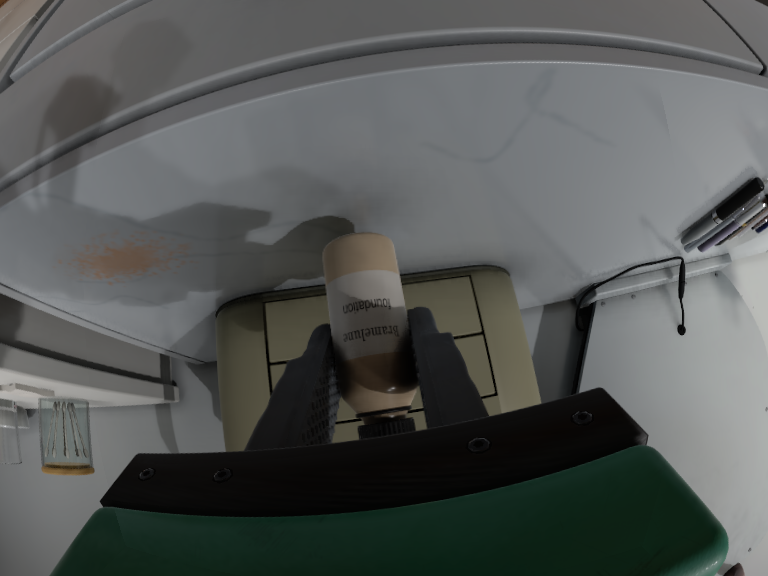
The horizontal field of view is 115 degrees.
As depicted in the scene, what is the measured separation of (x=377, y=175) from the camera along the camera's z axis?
0.161m

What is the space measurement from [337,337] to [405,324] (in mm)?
29

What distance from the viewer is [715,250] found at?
0.375 meters

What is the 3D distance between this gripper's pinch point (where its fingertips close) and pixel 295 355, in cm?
8.9

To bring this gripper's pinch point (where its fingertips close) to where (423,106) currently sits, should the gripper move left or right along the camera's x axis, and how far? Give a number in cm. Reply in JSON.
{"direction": "right", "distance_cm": 1.8}

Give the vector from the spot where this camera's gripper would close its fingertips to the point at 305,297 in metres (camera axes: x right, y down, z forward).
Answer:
(-0.051, -0.018, 0.081)

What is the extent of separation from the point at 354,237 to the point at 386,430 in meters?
0.081

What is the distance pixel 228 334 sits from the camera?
0.860 feet

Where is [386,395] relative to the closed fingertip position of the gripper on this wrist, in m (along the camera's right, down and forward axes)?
(0.005, 0.017, -0.041)

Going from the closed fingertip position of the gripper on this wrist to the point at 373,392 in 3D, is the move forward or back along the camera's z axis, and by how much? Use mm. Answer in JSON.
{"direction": "back", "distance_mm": 41}

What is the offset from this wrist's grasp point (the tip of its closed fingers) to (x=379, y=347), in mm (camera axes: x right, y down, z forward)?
(2, -1, -37)

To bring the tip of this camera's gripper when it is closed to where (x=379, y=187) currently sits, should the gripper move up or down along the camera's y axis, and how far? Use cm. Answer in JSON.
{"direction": "up", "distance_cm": 7.0}

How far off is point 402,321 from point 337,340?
0.028 m

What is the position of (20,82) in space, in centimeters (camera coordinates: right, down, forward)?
(-24.3, -13.7, 14.4)

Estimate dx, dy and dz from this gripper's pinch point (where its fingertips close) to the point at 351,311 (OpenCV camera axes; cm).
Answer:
(-0.9, -1.5, -3.1)

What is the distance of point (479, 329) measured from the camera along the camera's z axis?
265mm

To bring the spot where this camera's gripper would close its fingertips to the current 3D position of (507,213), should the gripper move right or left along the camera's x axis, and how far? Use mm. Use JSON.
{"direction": "right", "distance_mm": 76}

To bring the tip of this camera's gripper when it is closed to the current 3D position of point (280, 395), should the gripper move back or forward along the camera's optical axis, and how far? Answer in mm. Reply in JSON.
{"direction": "back", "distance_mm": 66}

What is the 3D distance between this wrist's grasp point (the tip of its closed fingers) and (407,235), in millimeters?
69

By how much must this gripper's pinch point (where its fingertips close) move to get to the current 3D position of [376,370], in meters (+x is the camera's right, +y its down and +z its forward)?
(0.001, 0.007, -0.040)
